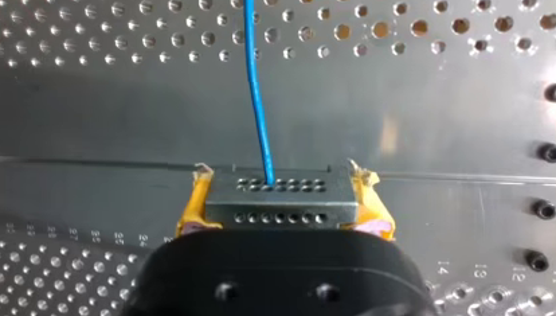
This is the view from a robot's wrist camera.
Q: Check: the spot at pixel (82, 34) nearer than 110 mm to camera?
a: No
b: Yes
A: a
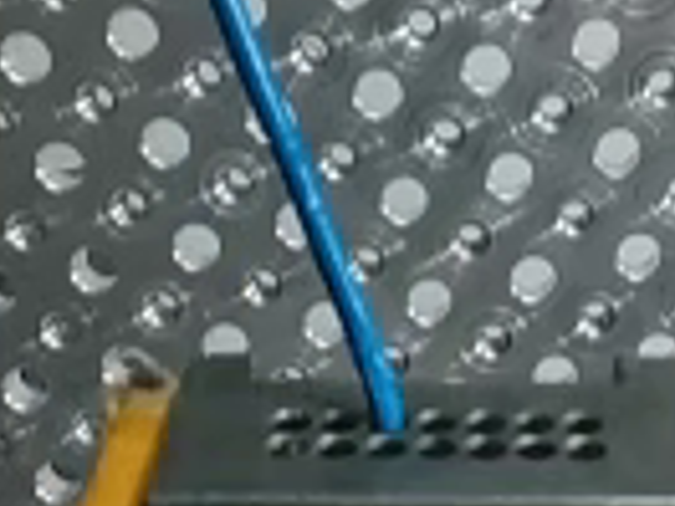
Q: Check: the spot at pixel (524, 237) nearer than 470 mm to camera?
a: No
b: Yes
A: b
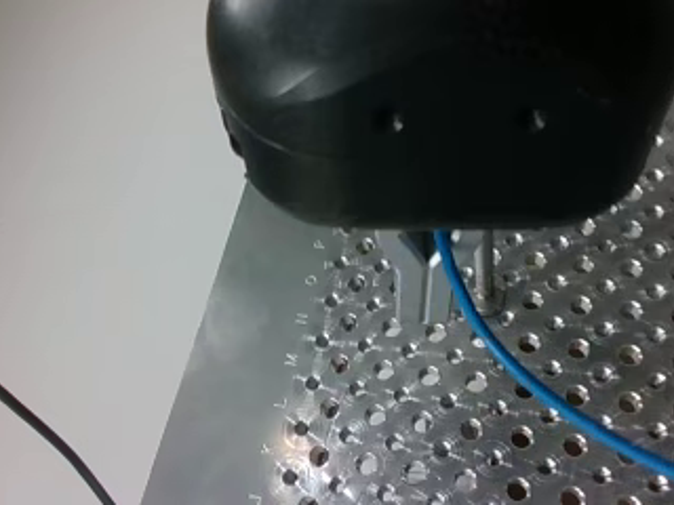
Q: Check: the spot at pixel (375, 350) nearer than 100 mm to camera?
a: Yes
b: No
A: b
